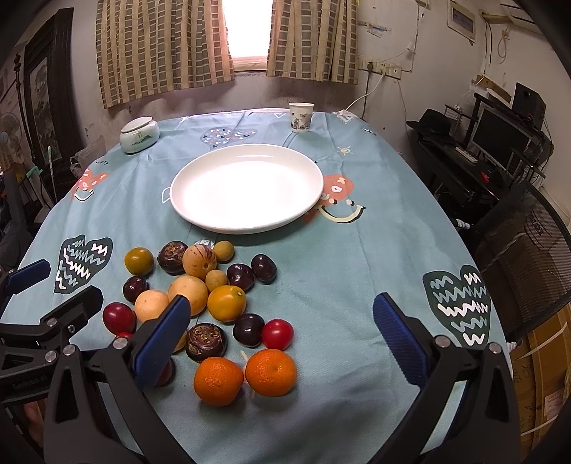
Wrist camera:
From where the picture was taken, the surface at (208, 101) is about 41.6 in away.
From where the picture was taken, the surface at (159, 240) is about 11.5 in away.
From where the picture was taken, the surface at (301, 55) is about 31.0 in away.
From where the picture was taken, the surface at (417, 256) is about 10.6 in away.
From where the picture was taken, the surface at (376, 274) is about 10.0 in away.
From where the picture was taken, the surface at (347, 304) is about 8.9 in away.
